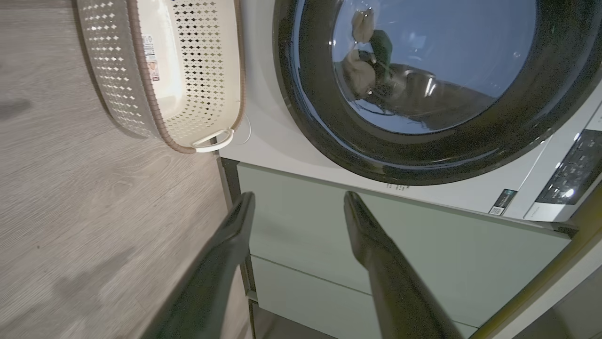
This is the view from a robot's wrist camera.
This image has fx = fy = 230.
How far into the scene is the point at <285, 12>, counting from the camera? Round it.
Approx. 37 cm
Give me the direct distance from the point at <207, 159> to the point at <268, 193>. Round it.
Approx. 20 cm
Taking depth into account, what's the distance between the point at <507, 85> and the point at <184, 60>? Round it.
Approx. 59 cm
